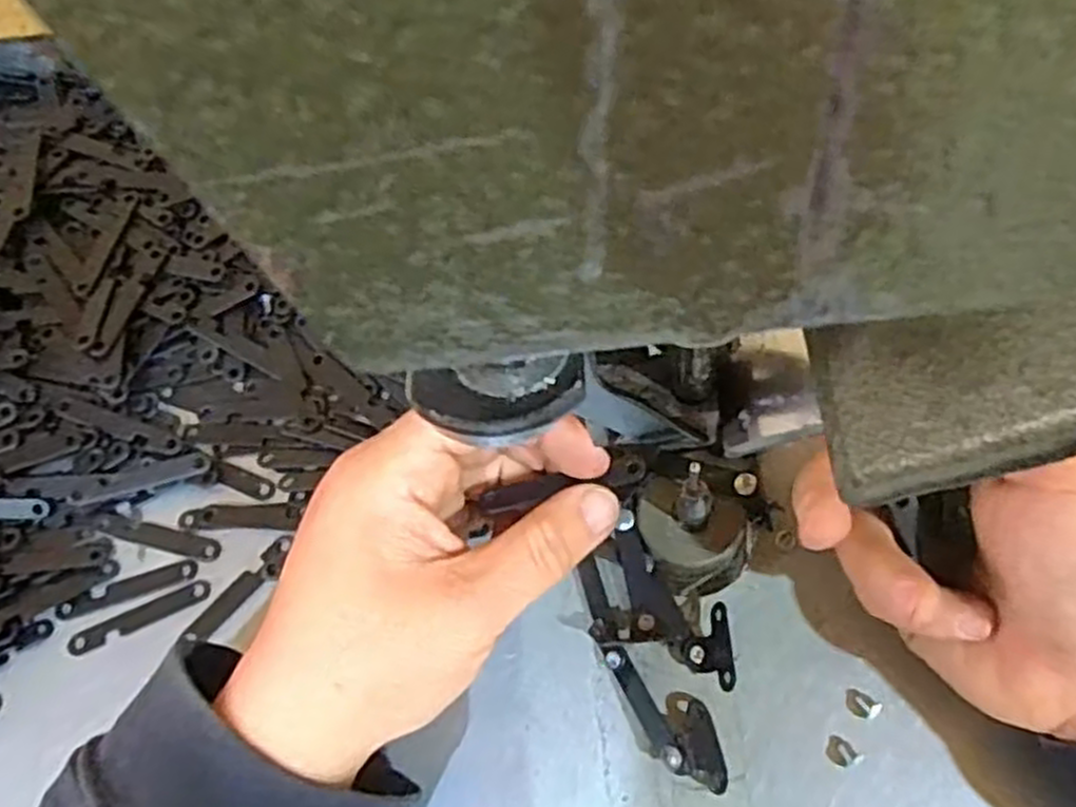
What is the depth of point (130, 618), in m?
0.307
